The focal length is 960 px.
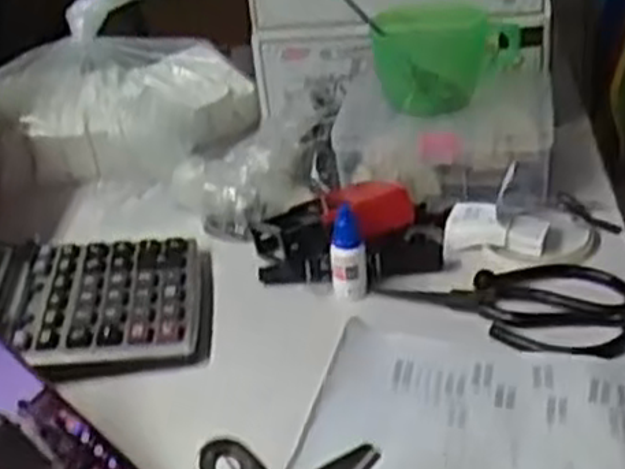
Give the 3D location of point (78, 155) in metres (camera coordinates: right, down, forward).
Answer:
(-0.216, -0.073, 0.882)

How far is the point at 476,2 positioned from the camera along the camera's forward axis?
2.824 ft

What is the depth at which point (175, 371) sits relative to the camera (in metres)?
0.65

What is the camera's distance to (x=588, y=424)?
558 mm

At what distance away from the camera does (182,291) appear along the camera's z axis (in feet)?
2.31

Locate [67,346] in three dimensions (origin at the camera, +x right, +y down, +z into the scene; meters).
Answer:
(-0.168, 0.077, 0.653)

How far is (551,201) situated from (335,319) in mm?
212

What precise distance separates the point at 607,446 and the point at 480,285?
0.572 ft

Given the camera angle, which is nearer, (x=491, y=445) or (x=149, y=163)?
(x=491, y=445)

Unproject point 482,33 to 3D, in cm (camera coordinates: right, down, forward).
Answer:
(14.4, -17.0, 81.6)

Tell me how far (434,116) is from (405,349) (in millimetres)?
252

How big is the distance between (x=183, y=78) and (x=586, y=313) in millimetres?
453

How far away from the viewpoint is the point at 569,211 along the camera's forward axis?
2.543ft

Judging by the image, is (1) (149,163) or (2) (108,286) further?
(1) (149,163)

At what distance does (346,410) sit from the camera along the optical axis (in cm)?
57.2

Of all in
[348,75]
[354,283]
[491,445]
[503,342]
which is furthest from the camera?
[348,75]

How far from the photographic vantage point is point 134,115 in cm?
84.7

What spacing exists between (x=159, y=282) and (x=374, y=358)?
18.8 cm

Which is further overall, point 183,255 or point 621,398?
point 183,255

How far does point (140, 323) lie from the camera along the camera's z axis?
670mm

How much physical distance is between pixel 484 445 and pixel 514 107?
1.403 ft

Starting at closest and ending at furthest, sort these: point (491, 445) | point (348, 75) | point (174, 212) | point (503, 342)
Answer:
point (491, 445)
point (503, 342)
point (174, 212)
point (348, 75)

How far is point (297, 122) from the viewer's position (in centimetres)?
87.4
